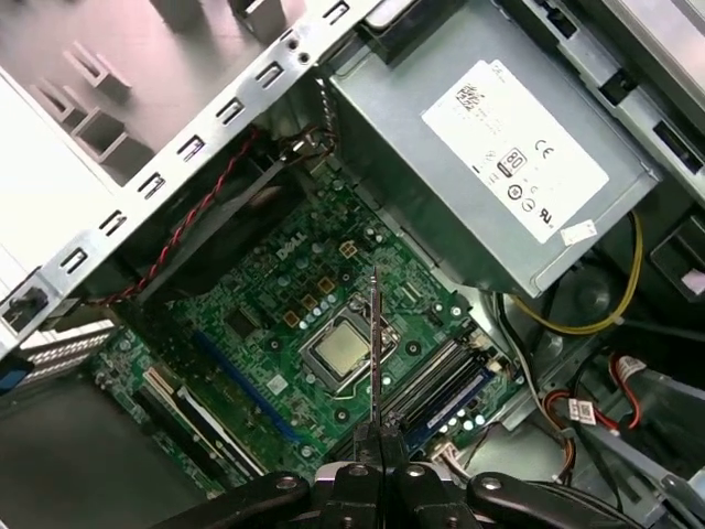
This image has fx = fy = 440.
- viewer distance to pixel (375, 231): 13.1 in
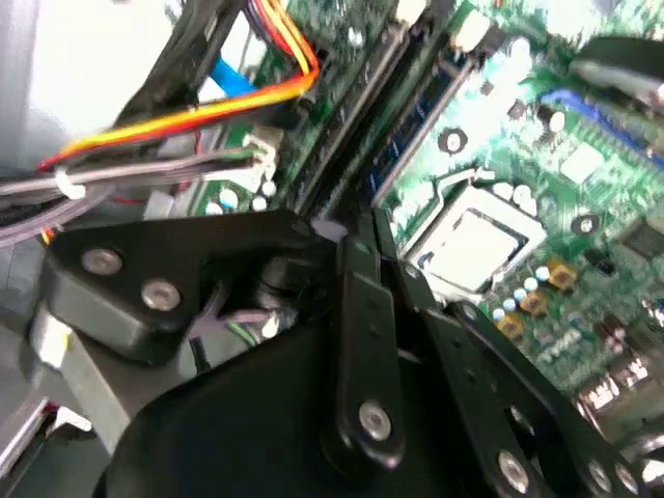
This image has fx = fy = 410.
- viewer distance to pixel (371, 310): 3.6 in
